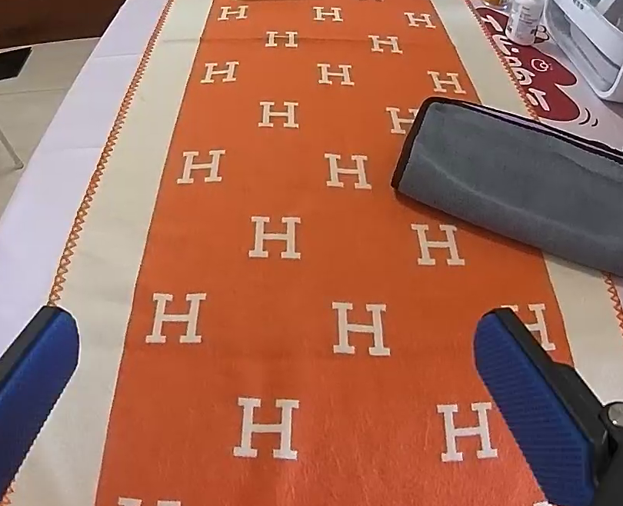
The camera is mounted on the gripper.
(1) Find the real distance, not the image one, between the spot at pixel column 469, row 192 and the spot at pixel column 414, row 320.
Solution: I get 5.6 in.
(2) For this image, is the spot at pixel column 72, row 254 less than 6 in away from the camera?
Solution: nope
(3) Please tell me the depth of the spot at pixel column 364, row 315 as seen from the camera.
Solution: It's 15.2 in away.
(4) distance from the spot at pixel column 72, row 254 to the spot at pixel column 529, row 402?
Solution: Close to 16.4 in.
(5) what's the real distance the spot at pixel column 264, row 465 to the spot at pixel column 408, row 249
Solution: I'd say 8.8 in.
